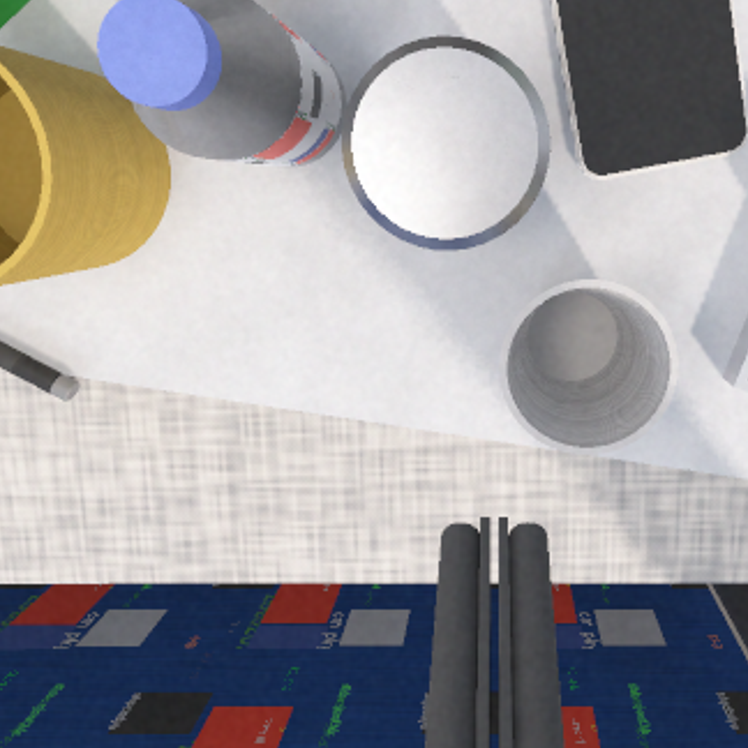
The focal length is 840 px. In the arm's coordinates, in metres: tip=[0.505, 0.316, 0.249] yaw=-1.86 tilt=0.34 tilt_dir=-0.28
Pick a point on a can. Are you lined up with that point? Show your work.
Can: pixel (446, 144)
Where the gripper would land: (496, 287)
Gap right in the image ≈ -0.015 m
Gap up in the image ≈ 0.058 m
Image right, in the arm's axes = (cos(yaw), sin(yaw)) = (cos(-1.86), sin(-1.86)) = (-0.285, -0.958)
Image up, in the arm's axes = (-sin(yaw), cos(yaw)) = (0.958, -0.285)
Move = gap right × image right + gap up × image up = -0.015 × (-0.285, -0.958) + 0.058 × (0.958, -0.285) = (0.060, -0.002) m
New position = tip + move = (0.505, 0.316) + (0.060, -0.002) = (0.565, 0.314) m
Distance to move = √(0.060² + (-0.002)²) = 0.060 m
Lined up (within 0.02 m)? 0.060 ≥ 0.02, so no
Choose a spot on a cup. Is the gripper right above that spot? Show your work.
Cup: pixel (587, 368)
Where the gripper would land: (496, 287)
Gap right in the image ≈ 0.042 m
Gap up in the image ≈ -0.037 m
Image right, in the arm's axes = (cos(yaw), sin(yaw)) = (cos(-1.86), sin(-1.86)) = (-0.285, -0.958)
Image up, in the arm's axes = (-sin(yaw), cos(yaw)) = (0.958, -0.285)
Move = gap right × image right + gap up × image up = 0.042 × (-0.285, -0.958) + (-0.037) × (0.958, -0.285) = (-0.047, -0.030) m
New position = tip + move = (0.505, 0.316) + (-0.047, -0.030) = (0.458, 0.286) m
Distance to move = √((-0.047)² + (-0.030)²) = 0.056 m
Lined up (within 0.02 m)? 0.056 ≥ 0.02, so no
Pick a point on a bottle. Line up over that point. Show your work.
Bottle: pixel (222, 77)
Where the gripper would land: (496, 287)
Gap right in the image ≈ -0.081 m
Gap up in the image ≈ 0.077 m
Image right, in the arm's axes = (cos(yaw), sin(yaw)) = (cos(-1.86), sin(-1.86)) = (-0.285, -0.958)
Image up, in the arm's axes = (-sin(yaw), cos(yaw)) = (0.958, -0.285)
Move = gap right × image right + gap up × image up = -0.081 × (-0.285, -0.958) + 0.077 × (0.958, -0.285) = (0.097, 0.056) m
New position = tip + move = (0.505, 0.316) + (0.097, 0.056) = (0.602, 0.372) m
Distance to move = √(0.097² + 0.056²) = 0.112 m
Lined up already (within 0.02 m)? 0.112 ≥ 0.02, so no
